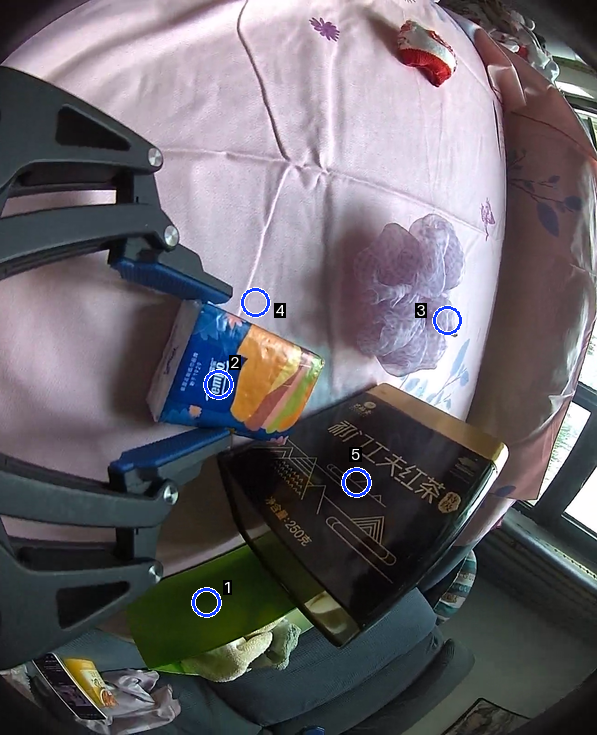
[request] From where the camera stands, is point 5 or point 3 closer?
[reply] That would be point 5.
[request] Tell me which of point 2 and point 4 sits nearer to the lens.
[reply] The closer one is point 2.
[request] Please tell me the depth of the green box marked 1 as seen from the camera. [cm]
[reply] 14.8 centimetres or so.
